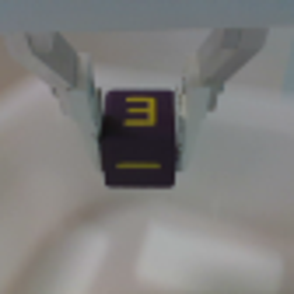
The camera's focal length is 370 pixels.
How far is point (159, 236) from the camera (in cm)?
25.1
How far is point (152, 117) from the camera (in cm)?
17.5
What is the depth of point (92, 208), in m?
0.257
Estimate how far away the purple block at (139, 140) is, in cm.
16.9
